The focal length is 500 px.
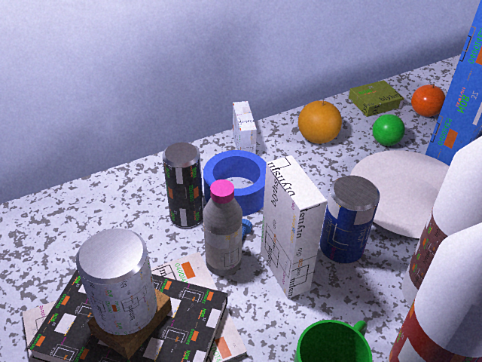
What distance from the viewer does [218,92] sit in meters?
1.24

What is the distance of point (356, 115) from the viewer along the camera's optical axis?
3.242ft

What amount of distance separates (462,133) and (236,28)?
22.44 inches

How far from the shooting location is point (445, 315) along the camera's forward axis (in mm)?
448

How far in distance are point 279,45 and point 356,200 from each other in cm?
69.4

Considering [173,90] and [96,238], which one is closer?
[96,238]

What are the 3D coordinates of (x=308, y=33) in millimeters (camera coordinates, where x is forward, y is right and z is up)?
(1264, 170, 372)

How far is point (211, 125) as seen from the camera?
1.30 metres

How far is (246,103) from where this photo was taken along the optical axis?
2.915 ft

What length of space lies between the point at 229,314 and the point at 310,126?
0.38 meters

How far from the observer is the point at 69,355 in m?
0.59

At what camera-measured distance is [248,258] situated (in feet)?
2.41

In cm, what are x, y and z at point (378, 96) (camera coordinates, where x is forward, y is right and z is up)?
(99.2, 27.3, 16.7)

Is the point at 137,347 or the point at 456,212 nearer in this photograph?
the point at 456,212

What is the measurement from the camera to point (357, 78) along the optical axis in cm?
146.4

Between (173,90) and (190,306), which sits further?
(173,90)

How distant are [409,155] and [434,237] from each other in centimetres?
31.2
